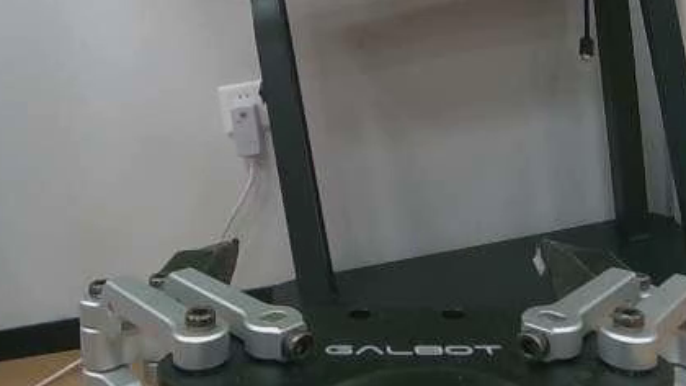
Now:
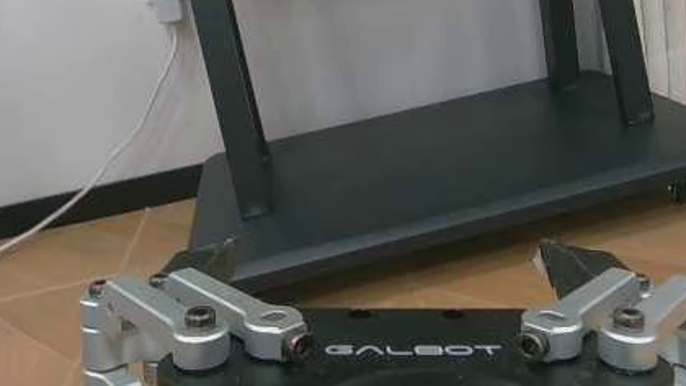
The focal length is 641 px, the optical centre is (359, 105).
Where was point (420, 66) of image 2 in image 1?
[487, 203]
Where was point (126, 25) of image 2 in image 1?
[207, 153]
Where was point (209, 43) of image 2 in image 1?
[291, 200]
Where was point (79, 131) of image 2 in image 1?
[155, 250]
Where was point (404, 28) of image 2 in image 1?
[472, 166]
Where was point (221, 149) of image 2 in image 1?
[292, 276]
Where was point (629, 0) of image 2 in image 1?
out of view
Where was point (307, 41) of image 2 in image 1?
[378, 175]
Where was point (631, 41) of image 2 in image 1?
out of view
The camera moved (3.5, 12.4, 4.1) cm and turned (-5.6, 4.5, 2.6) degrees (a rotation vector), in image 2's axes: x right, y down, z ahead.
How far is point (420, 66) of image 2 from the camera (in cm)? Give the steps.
Match in image 1: (487, 203)
Lens distortion: small
Without the rotation = (487, 203) rotated by (5.6, -4.5, -2.6) degrees = (437, 134)
Disparity in y = 134 − 66 = 68 px
Pixels from centre = 134 − 105 = 29 px
Depth = (focal length × move down − pixels from centre × move ahead) ÷ disparity = (641 × 12.4 − 29 × 4.1) ÷ 68 = (7948.4 − 118.9) ÷ 68 = 7829.5 ÷ 68 = 115.1 cm
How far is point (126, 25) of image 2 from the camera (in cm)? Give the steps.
Match in image 1: (207, 153)
Lens distortion: small
Without the rotation = (207, 153) rotated by (5.6, -4.5, -2.6) degrees = (154, 99)
Disparity in y = 99 − 25 = 74 px
Pixels from centre = 99 − 105 = -6 px
Depth = (focal length × move down − pixels from centre × move ahead) ÷ disparity = (641 × 12.4 − (-6) × 4.1) ÷ 74 = (7948.4 − (-24.6)) ÷ 74 = 7973 ÷ 74 = 107.7 cm
